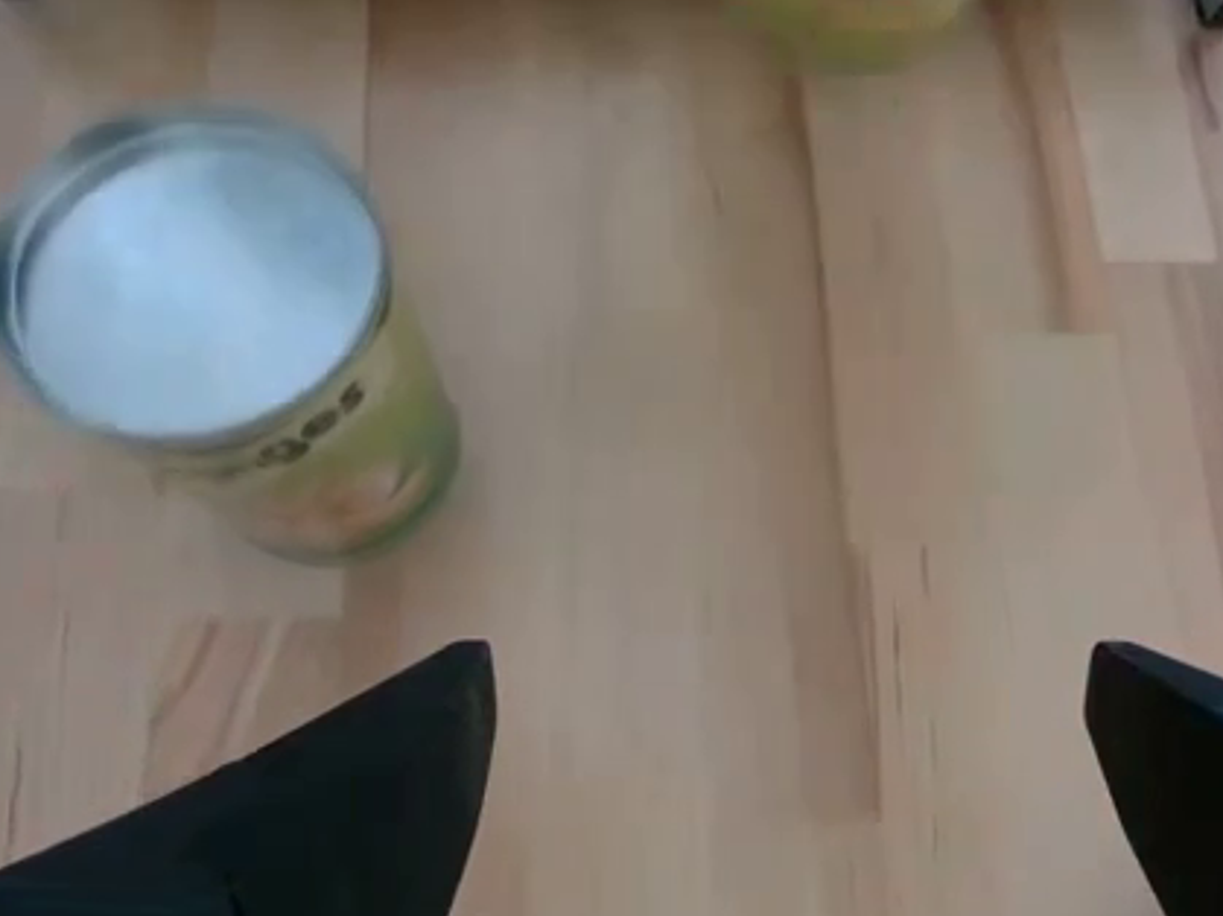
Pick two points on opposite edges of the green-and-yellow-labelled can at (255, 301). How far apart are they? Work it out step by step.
Real size: about 6.4 cm
Endpoints: (152, 460), (345, 164)
Apparent size = sqrt((345 - 152)^2 + (460 - 164)^2) = 353 px
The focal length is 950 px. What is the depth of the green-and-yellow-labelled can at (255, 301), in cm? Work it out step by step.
Depth = focal length * real size / apparent size = 950 * 6.4 / 353 = 17.2 cm
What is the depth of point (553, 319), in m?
0.278
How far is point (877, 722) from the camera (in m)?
0.257
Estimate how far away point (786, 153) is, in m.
0.303
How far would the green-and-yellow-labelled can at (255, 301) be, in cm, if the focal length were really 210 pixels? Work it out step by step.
Depth = focal length * real size / apparent size = 210 * 6.4 / 353 = 3.8 cm
